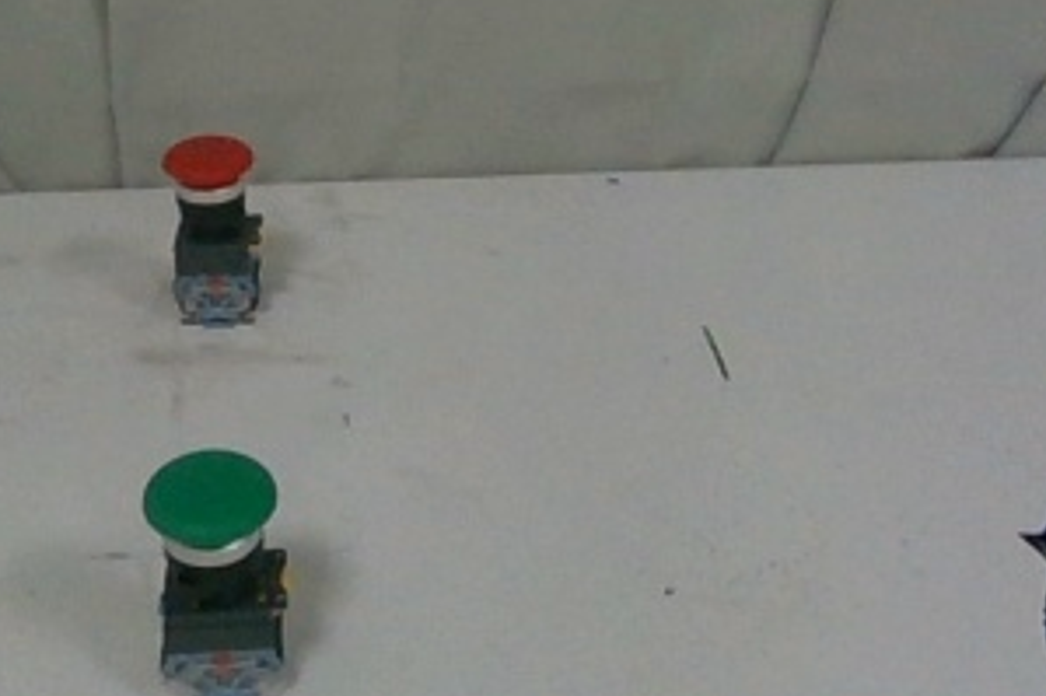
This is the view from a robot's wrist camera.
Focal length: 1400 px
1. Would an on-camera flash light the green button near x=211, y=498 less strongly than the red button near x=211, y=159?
no
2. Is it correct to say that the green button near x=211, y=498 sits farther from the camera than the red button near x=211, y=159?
no
